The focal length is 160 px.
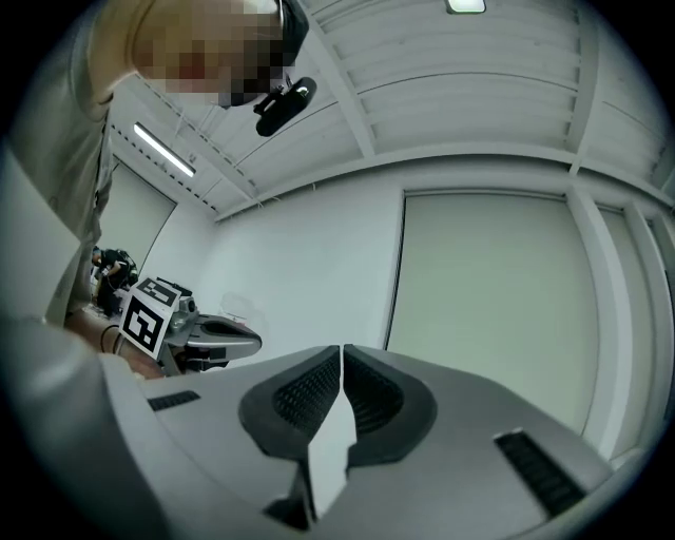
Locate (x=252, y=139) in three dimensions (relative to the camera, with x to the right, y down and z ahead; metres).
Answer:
(-0.991, -1.472, 1.389)

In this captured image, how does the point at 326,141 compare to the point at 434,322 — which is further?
the point at 326,141

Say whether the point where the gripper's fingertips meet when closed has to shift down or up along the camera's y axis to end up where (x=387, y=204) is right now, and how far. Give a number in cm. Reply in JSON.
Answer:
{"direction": "up", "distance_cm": 56.1}

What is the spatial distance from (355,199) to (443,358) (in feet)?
4.396

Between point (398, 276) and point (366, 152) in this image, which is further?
point (366, 152)

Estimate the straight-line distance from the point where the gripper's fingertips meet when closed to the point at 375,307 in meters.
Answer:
0.835

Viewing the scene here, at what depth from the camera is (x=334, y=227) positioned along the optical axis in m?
1.314

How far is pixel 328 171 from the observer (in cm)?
144.5

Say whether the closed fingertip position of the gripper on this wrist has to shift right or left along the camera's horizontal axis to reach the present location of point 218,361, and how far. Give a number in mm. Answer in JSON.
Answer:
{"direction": "left", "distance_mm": 161}

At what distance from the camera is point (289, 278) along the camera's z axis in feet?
4.238

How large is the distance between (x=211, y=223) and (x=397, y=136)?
402.7cm

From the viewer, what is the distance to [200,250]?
113.99 inches

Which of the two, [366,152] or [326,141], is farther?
[326,141]

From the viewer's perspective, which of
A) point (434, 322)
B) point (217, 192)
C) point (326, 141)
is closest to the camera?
point (434, 322)

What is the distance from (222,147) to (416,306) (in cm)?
275.9

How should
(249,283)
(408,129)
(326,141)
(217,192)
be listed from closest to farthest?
(408,129)
(326,141)
(249,283)
(217,192)

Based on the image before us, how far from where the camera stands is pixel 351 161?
1.294m

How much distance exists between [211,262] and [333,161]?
2.629 meters

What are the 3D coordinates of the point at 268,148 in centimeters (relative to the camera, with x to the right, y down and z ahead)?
(-81.2, -137.7, 147.7)

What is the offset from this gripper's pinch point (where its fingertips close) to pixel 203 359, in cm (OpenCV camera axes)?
(-18.1, 7.1, 5.5)

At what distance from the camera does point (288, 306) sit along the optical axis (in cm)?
117.5

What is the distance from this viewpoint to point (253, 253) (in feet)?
5.748

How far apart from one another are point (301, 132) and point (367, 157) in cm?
72.6

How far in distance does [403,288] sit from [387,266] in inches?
7.42

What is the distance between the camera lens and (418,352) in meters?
0.798

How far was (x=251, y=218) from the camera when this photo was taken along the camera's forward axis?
88.58 inches

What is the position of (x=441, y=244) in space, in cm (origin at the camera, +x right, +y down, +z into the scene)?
(70.6, -17.2, 99.5)
